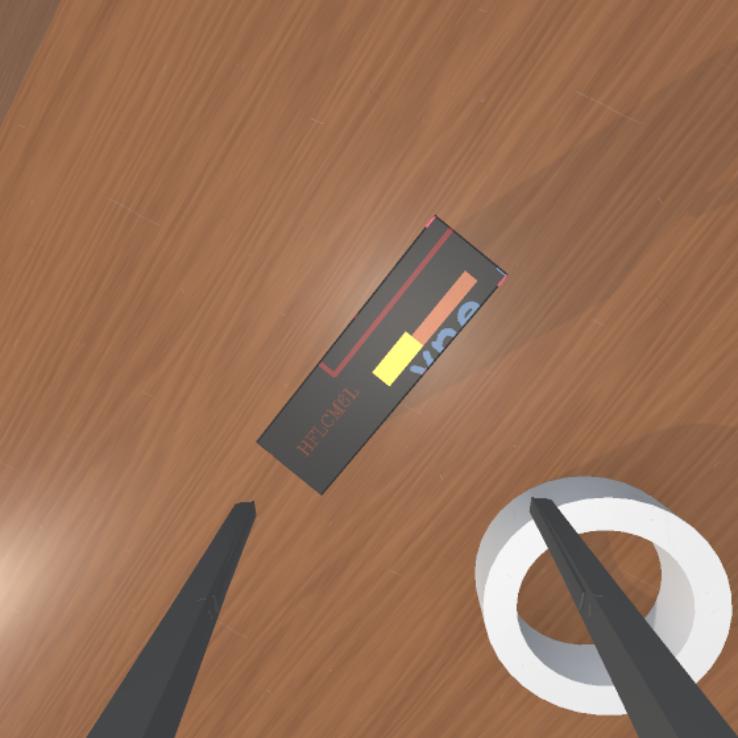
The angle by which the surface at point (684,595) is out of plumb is 0°.
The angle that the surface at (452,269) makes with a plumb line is 90°.
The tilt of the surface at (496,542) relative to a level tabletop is 90°.
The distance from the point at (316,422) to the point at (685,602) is 188 mm.
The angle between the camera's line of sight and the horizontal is 81°.
